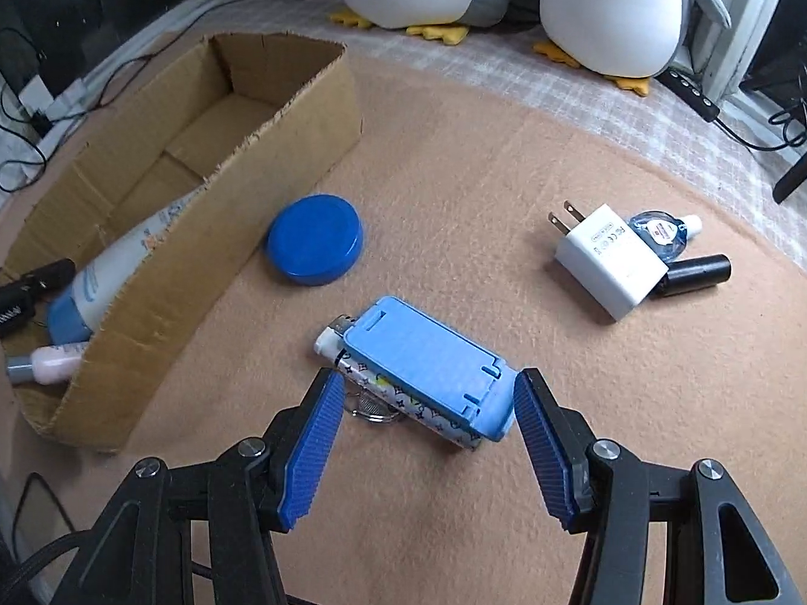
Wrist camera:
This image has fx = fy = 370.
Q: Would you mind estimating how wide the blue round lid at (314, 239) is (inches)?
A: 2 inches
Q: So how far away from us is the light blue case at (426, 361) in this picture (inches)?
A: 6 inches
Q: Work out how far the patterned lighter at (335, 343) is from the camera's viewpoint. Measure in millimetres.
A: 156 millimetres
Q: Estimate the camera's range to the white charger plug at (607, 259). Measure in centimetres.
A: 16 centimetres
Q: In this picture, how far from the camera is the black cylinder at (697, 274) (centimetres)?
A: 16 centimetres
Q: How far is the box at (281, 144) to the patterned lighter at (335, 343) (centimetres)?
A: 10 centimetres
